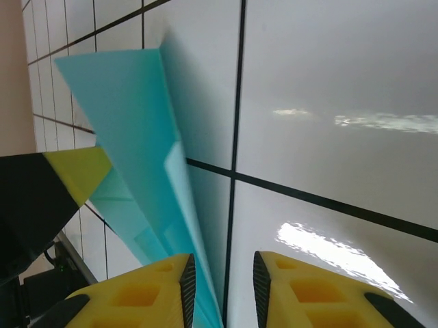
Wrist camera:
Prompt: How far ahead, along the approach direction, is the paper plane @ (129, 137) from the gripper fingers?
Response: 7.3 centimeters or so.

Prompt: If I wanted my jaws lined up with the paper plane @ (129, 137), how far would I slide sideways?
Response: From here, 5.2 centimeters left.

